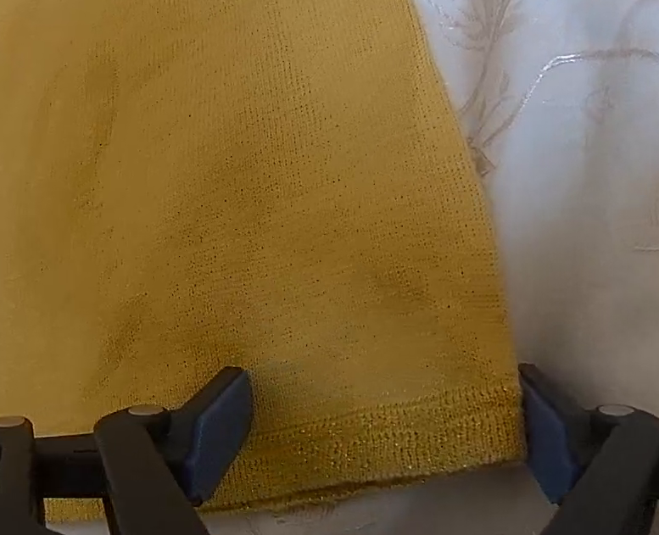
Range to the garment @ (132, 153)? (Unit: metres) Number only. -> 0.186
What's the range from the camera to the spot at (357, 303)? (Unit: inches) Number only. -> 5.8
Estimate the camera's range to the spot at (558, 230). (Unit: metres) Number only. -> 0.140
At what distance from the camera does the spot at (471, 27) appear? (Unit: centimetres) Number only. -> 16.2
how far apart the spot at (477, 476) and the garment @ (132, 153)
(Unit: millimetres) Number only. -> 134
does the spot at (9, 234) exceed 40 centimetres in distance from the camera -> No
